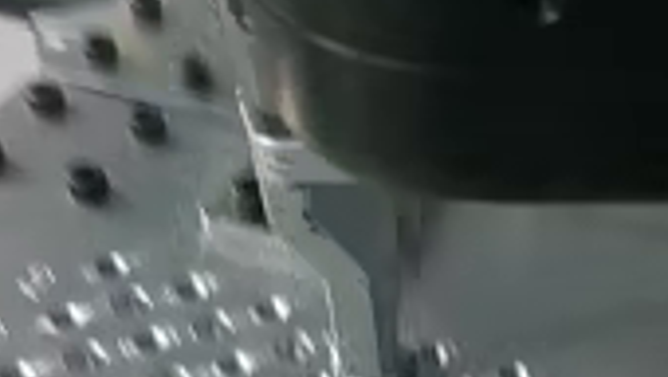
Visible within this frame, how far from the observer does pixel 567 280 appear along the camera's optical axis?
0.30 metres

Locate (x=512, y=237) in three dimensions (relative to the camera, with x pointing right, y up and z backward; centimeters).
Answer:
(4.7, -1.3, -31.2)

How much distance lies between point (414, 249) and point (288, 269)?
0.106 ft

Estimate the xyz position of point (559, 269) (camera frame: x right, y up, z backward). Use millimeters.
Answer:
(58, -20, -302)

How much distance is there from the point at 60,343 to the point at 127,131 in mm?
85

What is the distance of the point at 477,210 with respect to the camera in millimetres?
321

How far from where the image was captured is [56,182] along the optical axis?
0.32 m

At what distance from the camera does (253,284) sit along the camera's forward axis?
0.29 m

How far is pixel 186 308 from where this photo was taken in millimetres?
287

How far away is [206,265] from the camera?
11.77 inches

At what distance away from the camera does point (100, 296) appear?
28.9cm

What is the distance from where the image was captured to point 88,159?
1.094 feet

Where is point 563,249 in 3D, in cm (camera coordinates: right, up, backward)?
(6.0, -1.6, -30.9)

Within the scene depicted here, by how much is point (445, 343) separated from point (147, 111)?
119 mm

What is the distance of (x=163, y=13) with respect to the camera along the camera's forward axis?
1.308 feet
